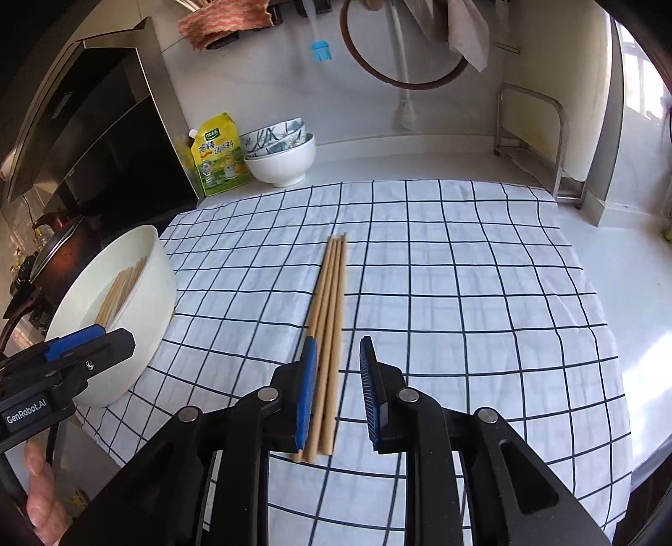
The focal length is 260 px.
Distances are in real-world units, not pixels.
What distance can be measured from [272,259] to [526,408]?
0.302 m

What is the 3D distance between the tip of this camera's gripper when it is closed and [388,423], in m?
0.061

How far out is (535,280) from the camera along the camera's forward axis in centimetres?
20.7

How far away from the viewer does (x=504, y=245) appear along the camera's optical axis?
0.813 feet

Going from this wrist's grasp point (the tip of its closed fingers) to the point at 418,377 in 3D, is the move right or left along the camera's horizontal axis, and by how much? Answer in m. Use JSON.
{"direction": "right", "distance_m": 0.059}

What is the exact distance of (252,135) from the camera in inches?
13.58

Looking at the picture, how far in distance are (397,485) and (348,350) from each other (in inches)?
4.49

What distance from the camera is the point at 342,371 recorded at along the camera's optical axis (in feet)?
0.642

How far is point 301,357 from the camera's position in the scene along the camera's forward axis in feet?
0.337

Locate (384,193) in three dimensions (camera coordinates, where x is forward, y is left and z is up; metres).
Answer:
(0.334, -0.064, 0.128)

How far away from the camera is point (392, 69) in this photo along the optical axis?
343 millimetres

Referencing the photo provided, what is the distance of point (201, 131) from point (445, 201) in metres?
0.522

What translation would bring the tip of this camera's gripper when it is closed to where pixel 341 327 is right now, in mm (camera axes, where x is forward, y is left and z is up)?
(92, -2, 2)

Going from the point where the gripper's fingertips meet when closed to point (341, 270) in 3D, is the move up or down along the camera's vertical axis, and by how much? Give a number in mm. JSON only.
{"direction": "up", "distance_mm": 53}

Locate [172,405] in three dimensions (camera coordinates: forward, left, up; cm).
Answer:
(19.3, 15.9, -11.5)

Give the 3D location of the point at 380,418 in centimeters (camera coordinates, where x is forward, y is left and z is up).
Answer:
(7.2, -1.3, -4.1)

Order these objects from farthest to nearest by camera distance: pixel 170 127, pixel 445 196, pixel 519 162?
pixel 170 127
pixel 519 162
pixel 445 196

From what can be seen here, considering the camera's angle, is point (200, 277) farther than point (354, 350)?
Yes

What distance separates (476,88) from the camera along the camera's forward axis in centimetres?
33.4

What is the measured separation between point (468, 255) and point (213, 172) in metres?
0.530

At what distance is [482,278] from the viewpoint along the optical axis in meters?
0.226

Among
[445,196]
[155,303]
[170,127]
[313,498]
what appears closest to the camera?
[313,498]

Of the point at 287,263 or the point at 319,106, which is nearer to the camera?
the point at 287,263

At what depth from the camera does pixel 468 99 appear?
14.08 inches

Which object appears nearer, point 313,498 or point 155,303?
point 313,498

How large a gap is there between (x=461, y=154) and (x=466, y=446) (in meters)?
0.534
